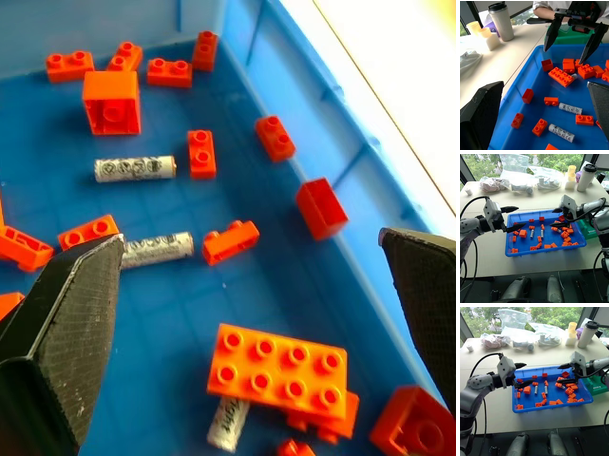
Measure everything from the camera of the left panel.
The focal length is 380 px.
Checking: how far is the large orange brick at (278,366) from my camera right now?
163mm
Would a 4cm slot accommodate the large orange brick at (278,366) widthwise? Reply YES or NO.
YES
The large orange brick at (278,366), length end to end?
59mm
